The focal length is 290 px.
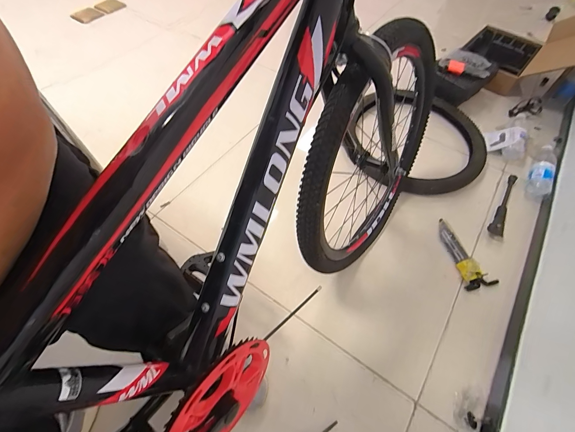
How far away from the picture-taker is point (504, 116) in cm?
111.6

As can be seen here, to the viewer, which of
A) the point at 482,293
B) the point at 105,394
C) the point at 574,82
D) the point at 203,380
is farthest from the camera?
the point at 574,82

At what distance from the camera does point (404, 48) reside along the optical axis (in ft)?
1.670

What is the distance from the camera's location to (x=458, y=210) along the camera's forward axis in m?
0.862

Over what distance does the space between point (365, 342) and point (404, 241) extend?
11.61 inches

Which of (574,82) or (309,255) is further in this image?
(574,82)

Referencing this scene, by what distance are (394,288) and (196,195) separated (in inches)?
25.81

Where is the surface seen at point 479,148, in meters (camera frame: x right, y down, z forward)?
(0.649, -0.229, 0.995)

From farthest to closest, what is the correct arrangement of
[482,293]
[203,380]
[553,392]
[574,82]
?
[574,82], [482,293], [553,392], [203,380]

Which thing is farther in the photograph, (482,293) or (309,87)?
(482,293)

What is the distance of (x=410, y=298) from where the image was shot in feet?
2.376

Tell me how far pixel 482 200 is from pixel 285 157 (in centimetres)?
81.4

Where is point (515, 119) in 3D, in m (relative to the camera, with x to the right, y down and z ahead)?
(0.825, -0.349, 1.064)

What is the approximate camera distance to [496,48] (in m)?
1.266

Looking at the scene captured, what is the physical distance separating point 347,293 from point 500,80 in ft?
3.407

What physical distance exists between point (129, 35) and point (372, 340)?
1911 mm

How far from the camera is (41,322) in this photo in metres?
0.181

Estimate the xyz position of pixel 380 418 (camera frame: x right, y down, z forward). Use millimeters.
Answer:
(189, 409, 594)

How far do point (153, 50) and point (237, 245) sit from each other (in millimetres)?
1766

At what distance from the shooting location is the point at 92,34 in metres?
1.530

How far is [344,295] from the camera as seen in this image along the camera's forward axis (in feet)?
2.393

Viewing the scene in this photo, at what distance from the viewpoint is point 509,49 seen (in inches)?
48.03

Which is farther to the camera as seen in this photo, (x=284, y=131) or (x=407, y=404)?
(x=407, y=404)
